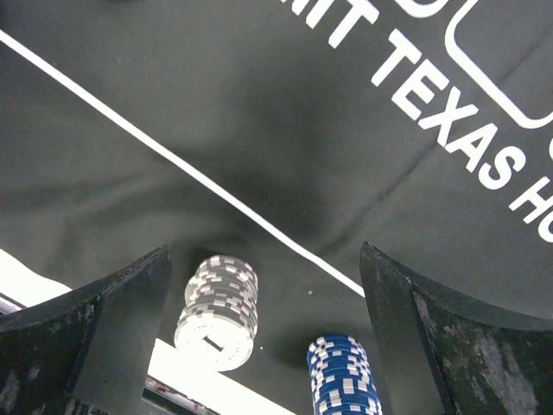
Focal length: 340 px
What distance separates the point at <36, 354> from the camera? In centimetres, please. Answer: 6.6 cm.
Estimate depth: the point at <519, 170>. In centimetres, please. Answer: 17.6 cm.
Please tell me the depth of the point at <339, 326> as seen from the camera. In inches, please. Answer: 8.9 in.
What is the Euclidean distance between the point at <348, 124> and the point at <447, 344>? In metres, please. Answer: 0.121 m.
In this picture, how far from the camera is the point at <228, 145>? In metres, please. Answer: 0.178 m.
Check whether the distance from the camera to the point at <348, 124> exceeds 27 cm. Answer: No.
